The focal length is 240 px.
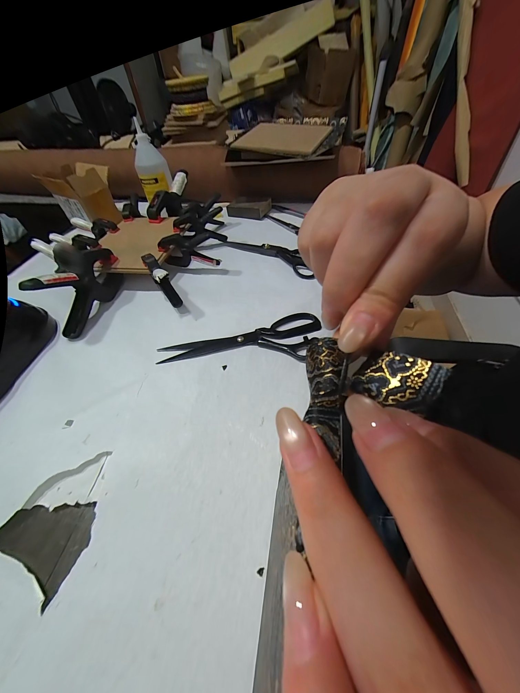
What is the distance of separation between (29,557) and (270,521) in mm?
222

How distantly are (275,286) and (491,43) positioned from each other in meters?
1.195

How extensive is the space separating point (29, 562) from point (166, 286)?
1.166 ft

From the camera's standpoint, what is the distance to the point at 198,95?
68.8 cm

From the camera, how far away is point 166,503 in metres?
0.240

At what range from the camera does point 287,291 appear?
440 mm

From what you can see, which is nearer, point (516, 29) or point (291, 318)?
point (291, 318)

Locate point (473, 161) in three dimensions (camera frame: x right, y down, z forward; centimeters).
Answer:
(86.3, -74.9, 98.3)

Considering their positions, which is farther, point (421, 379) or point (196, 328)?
point (196, 328)

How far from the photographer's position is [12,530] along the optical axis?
235mm

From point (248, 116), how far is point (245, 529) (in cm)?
234.6

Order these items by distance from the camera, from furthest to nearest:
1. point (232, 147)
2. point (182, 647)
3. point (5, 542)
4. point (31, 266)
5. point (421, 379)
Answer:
point (31, 266) > point (232, 147) > point (5, 542) > point (182, 647) > point (421, 379)

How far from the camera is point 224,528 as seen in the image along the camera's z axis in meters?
0.227

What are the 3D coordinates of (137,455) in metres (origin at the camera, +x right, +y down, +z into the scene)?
(-0.136, 0.121, 0.269)

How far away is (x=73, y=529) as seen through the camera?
0.235 metres

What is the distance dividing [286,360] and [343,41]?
2018mm

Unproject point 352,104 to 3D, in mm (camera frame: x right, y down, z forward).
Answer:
(626, -1638, 1640)

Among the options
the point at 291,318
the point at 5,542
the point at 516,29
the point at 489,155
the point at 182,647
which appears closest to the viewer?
the point at 182,647

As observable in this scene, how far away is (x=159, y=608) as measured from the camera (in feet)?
0.649

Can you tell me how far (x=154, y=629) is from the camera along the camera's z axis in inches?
7.50

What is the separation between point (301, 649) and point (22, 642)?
0.292 meters

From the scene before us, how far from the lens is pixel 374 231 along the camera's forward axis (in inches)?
3.53

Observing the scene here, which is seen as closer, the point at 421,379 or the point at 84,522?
the point at 421,379
